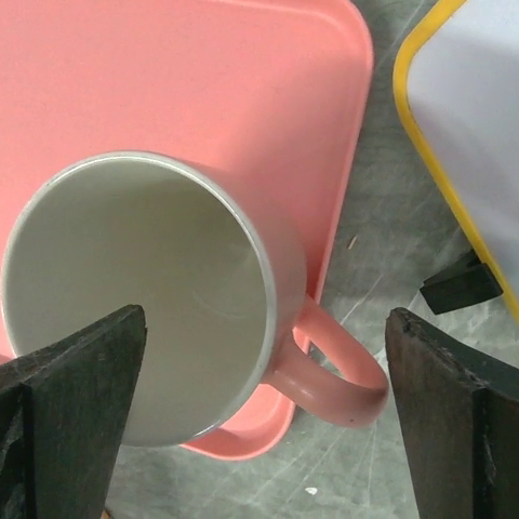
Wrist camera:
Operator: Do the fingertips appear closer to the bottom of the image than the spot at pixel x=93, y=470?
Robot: No.
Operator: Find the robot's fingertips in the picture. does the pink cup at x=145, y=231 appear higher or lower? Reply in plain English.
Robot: In the picture, the pink cup at x=145, y=231 appears higher than the robot's fingertips.
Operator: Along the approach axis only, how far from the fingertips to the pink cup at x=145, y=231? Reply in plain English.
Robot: The fingertips would come level with the pink cup at x=145, y=231 after a forward move of 1.6 inches.
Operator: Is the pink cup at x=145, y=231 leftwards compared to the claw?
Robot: yes
